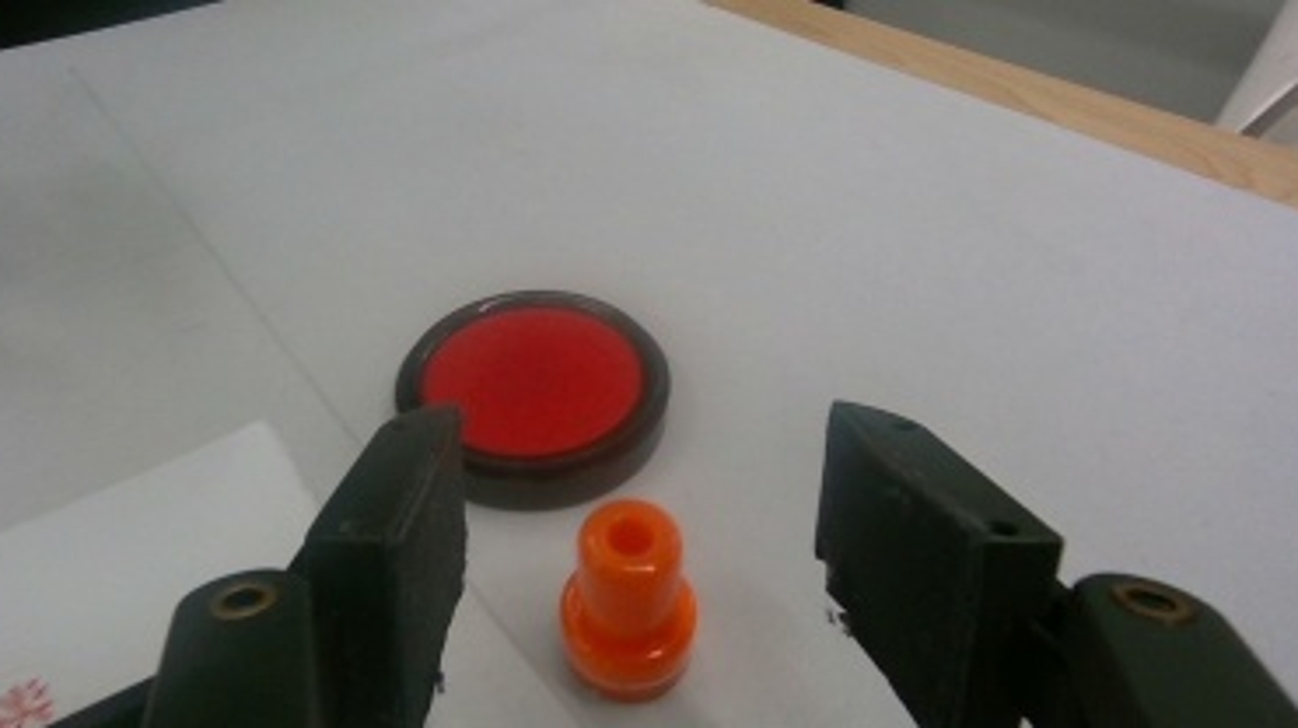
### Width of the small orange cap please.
2.5 centimeters.

